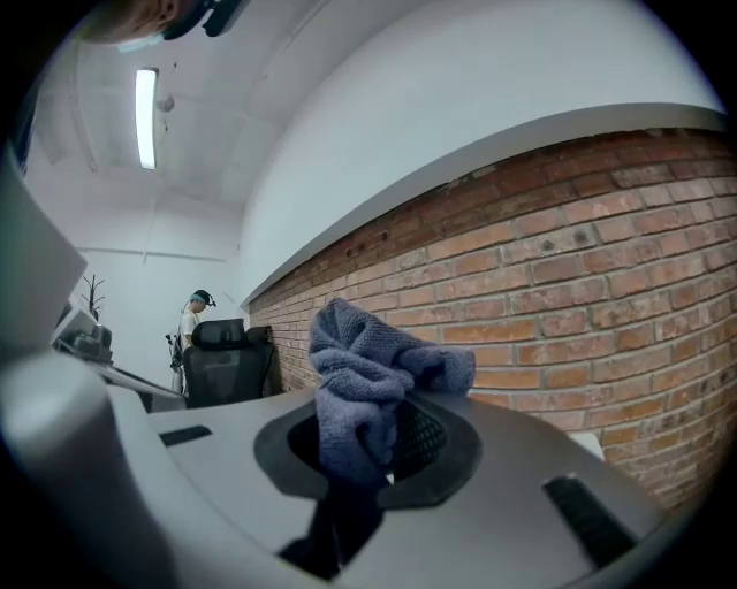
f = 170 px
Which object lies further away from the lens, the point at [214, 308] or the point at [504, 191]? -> The point at [214, 308]
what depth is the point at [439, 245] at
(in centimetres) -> Around 47.2 centimetres
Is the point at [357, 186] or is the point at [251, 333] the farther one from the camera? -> The point at [251, 333]
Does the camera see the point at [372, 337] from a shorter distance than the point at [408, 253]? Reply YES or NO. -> YES
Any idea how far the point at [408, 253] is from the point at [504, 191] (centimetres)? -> Around 33.0 centimetres
